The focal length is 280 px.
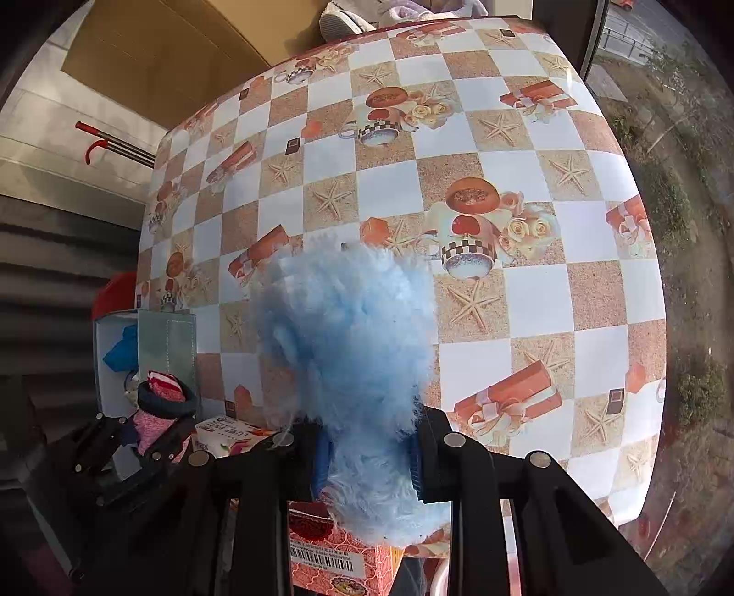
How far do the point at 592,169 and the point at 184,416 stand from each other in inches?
17.67

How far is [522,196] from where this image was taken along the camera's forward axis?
231 millimetres

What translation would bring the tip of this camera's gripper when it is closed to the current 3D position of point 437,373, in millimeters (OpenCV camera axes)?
(60, 19, 120)

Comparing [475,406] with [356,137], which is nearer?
[475,406]

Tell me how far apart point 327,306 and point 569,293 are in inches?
9.35

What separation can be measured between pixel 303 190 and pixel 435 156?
15.3cm

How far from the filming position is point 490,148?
0.791ft

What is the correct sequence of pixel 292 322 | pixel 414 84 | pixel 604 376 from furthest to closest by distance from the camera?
pixel 414 84
pixel 604 376
pixel 292 322

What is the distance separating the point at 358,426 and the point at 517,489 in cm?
5.3

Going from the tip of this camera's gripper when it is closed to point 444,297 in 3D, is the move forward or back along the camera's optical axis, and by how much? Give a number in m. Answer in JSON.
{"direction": "forward", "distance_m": 0.122}

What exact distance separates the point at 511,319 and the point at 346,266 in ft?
0.646

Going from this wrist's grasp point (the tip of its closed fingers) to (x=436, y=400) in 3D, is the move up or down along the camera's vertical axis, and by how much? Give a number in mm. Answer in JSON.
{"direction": "down", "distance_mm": 45}

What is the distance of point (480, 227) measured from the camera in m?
0.243

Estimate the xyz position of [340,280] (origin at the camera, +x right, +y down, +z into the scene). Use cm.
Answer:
(-0.9, -1.0, 8.8)

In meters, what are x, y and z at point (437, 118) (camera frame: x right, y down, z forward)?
(0.076, -0.221, 0.259)

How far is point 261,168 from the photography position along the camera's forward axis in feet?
1.062

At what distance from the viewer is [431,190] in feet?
0.847

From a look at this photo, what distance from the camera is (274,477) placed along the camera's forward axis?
0.061 meters

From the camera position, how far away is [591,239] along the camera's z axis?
208mm

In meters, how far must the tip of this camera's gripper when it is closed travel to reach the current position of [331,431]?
0.047

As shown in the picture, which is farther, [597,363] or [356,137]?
[356,137]

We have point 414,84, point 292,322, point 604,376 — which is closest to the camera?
point 292,322

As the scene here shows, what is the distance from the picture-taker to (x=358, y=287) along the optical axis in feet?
0.284

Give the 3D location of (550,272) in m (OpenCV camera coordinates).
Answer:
(0.167, -0.038, 0.222)

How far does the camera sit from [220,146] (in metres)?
0.358

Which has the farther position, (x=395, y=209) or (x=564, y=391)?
(x=395, y=209)

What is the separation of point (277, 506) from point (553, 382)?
0.829 feet
